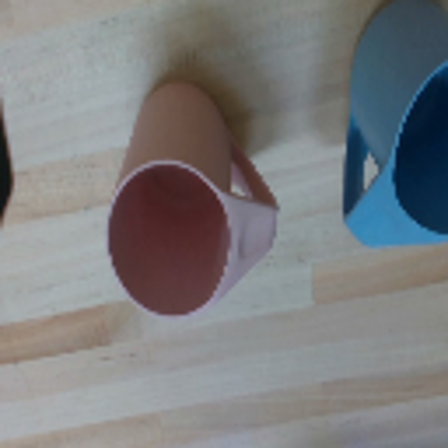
The blue cup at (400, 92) is not as close as the pink mug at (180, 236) to which side edge of the photo, left or right?
left
In the horizontal range covered by the blue cup and the pink mug, is the pink mug at the left or right end?
left
